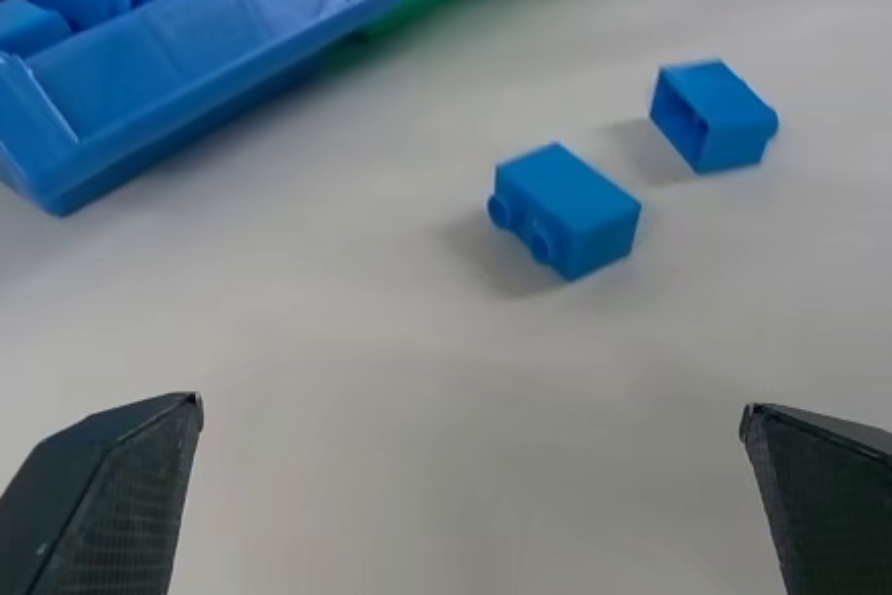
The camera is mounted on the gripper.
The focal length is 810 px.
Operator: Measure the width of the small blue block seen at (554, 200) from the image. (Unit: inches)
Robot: 1 in or so.
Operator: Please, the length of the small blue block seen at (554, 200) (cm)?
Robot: Somewhere around 4 cm.
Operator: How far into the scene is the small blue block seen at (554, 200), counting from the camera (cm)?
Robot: Approximately 19 cm.
